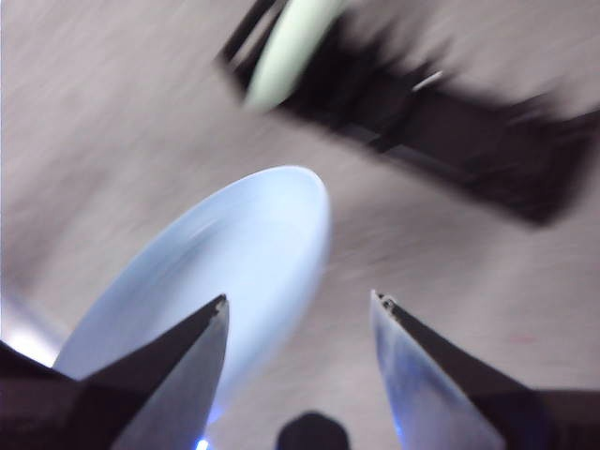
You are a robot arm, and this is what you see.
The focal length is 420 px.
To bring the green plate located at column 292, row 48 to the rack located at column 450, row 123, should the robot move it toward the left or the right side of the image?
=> Right
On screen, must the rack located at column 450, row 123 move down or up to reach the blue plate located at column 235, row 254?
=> Down
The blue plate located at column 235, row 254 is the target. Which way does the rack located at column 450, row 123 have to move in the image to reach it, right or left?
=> Left
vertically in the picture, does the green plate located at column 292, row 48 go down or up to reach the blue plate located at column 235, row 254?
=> Down
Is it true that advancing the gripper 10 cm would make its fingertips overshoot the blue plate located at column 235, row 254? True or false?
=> False
